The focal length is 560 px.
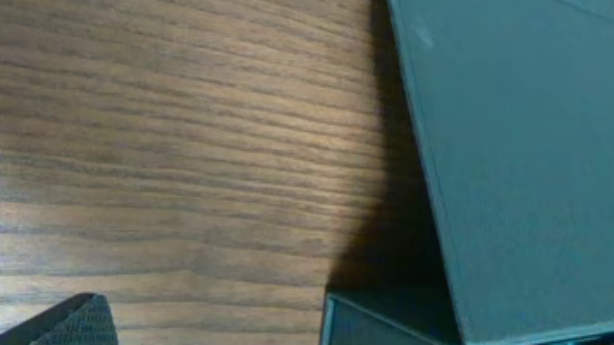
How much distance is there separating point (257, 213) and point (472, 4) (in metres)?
0.140

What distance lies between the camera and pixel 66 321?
0.087 meters

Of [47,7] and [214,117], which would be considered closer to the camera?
[47,7]

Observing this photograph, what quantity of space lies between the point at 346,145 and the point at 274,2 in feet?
0.222

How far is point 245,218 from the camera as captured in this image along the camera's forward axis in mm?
224

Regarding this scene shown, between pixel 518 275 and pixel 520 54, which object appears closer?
pixel 518 275

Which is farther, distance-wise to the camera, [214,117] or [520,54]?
[520,54]

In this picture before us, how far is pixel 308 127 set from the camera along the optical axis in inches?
9.20

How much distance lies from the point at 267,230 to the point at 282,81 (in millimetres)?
60

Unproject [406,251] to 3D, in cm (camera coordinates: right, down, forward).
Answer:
(4.8, 3.7, 26.7)

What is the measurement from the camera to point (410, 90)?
0.207m

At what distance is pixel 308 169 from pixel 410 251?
7.0 centimetres

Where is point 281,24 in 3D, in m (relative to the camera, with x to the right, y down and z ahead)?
(-0.010, -0.059, 0.222)

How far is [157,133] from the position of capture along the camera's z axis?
204mm

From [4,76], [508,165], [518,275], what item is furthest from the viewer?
[508,165]

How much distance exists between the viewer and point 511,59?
0.252 metres

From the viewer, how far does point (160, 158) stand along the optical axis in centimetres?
20.5

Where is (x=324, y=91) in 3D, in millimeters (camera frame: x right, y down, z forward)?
(8, -34, 236)

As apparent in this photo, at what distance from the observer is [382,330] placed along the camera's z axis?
0.216 meters

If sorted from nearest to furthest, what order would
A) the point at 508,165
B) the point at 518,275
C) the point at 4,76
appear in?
1. the point at 4,76
2. the point at 518,275
3. the point at 508,165

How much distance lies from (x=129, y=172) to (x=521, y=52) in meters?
0.185

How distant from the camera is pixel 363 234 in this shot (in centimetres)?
25.3
